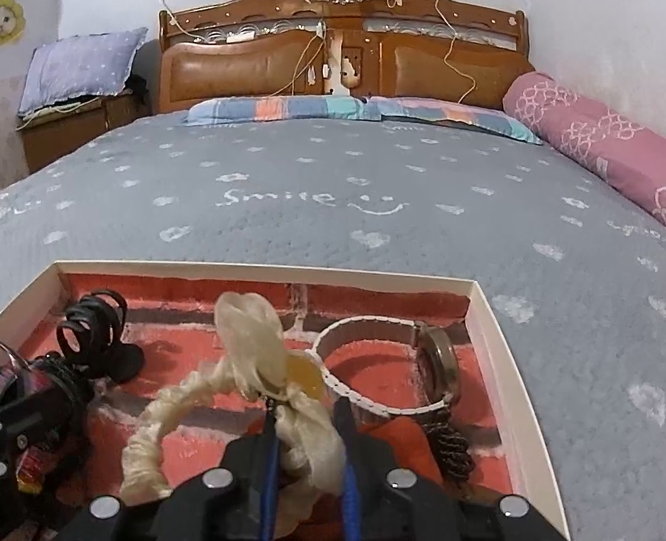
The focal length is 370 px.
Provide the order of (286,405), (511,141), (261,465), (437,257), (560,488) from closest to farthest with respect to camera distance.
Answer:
1. (261,465)
2. (286,405)
3. (560,488)
4. (437,257)
5. (511,141)

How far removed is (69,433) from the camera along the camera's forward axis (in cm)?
13.6

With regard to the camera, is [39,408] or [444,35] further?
[444,35]

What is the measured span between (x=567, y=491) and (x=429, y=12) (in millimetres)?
1871

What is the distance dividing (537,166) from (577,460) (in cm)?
84.2

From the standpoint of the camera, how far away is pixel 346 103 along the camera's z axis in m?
1.21

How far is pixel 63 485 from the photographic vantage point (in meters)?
0.12

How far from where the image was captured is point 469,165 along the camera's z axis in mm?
708

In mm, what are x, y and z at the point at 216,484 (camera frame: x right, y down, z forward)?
(-24, 45, 66)

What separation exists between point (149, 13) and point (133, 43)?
25.1 cm

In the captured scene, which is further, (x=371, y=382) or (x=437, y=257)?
(x=437, y=257)

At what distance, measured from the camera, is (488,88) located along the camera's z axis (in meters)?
1.41

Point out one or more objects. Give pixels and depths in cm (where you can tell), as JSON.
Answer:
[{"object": "grey bedspread", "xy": [304, 205], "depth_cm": 44.5}, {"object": "white strap", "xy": [370, 403], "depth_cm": 16.2}, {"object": "cream scrunchie", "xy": [244, 386], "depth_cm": 11.6}, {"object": "wooden headboard", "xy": [340, 54], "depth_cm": 144.8}, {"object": "pink bolster", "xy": [654, 187]}]

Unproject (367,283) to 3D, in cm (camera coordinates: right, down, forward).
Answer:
(2.3, 0.8, 24.3)

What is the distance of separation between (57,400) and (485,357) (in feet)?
0.77

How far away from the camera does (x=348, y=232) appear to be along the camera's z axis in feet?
1.24

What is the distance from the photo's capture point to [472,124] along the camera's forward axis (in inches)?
46.16

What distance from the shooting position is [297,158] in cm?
66.8
